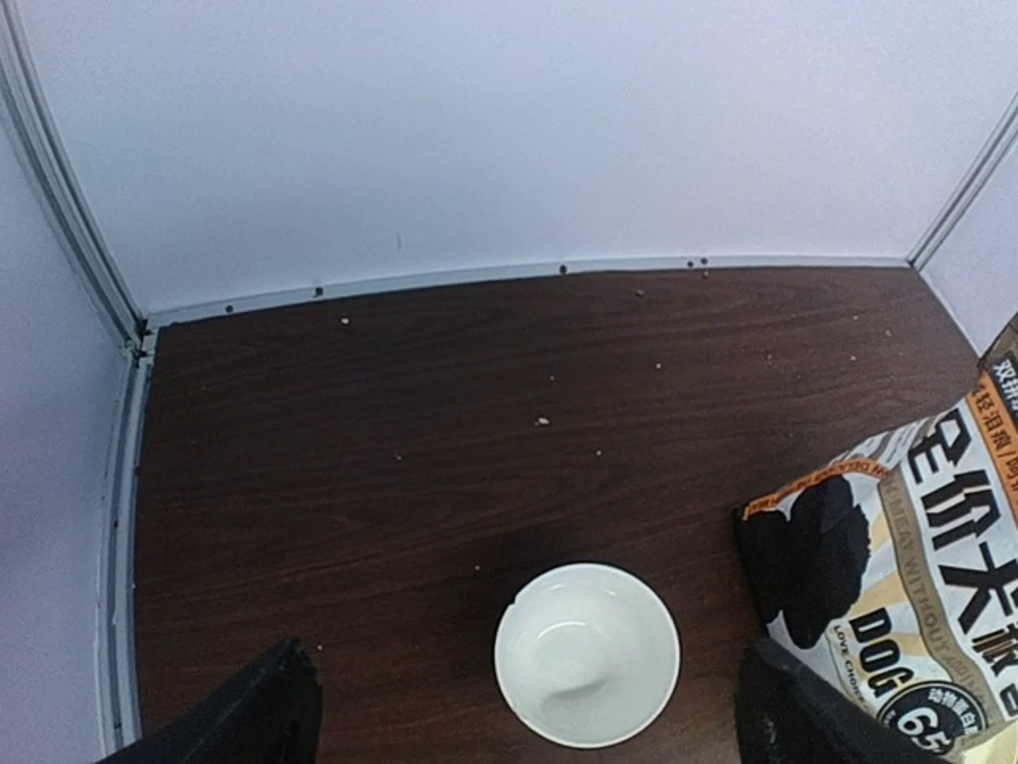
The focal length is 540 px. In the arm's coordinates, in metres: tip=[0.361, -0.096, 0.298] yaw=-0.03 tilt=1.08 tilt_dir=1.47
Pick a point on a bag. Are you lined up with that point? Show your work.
Bag: pixel (882, 557)
Where the gripper would land, going straight down: (472, 725)
Offset right in the image: about 0.212 m
Offset up in the image: about 0.064 m
Image right, in the arm's axes = (cos(yaw), sin(yaw)) = (cos(-0.03), sin(-0.03)) = (1.000, -0.030)
Image up, in the arm's axes = (-sin(yaw), cos(yaw)) = (0.030, 1.000)
Move = offset right * image right + offset up * image up = 0.212 * (1.000, -0.030) + 0.064 * (0.030, 1.000) = (0.214, 0.058) m
New position = tip + move = (0.361, -0.096) + (0.214, 0.058) = (0.575, -0.038) m
Distance to move = sqrt(0.214^2 + 0.058^2) = 0.222 m
Lined up (within 0.02 m)? 0.222 >= 0.02, so no
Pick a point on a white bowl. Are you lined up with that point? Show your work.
White bowl: pixel (584, 640)
Where the gripper would land, going straight down: (472, 725)
Offset right in the image: about 0.074 m
Offset up in the image: about 0.061 m
Image right, in the arm's axes = (cos(yaw), sin(yaw)) = (cos(-0.03), sin(-0.03)) = (1.000, -0.030)
Image up, in the arm's axes = (-sin(yaw), cos(yaw)) = (0.030, 1.000)
Move = offset right * image right + offset up * image up = 0.074 * (1.000, -0.030) + 0.061 * (0.030, 1.000) = (0.076, 0.059) m
New position = tip + move = (0.361, -0.096) + (0.076, 0.059) = (0.437, -0.037) m
Distance to move = sqrt(0.076^2 + 0.059^2) = 0.096 m
Lined up (within 0.02 m)? 0.096 >= 0.02, so no
